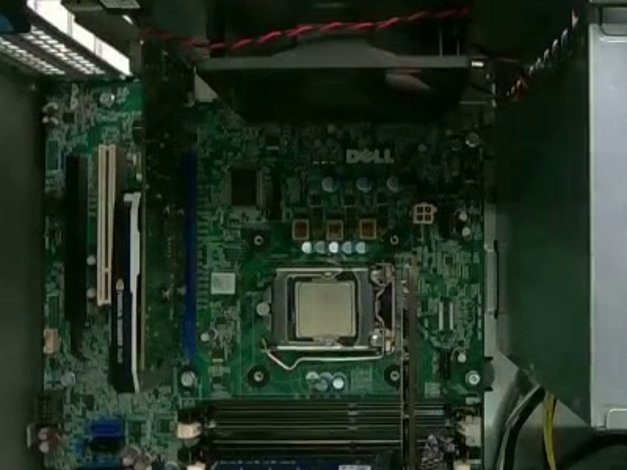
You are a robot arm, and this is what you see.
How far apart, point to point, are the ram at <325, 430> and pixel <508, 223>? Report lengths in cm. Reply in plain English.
Between the ram at <325, 430> and pixel <508, 223>, the distance is 15.0 cm.
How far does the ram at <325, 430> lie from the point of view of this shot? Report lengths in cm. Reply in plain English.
The ram at <325, 430> is at a depth of 34.0 cm.
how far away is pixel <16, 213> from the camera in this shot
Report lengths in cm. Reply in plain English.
Looking through the camera, pixel <16, 213> is about 34.0 cm away.
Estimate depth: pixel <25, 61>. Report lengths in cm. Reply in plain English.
The distance from the camera to pixel <25, 61> is 32.1 cm.
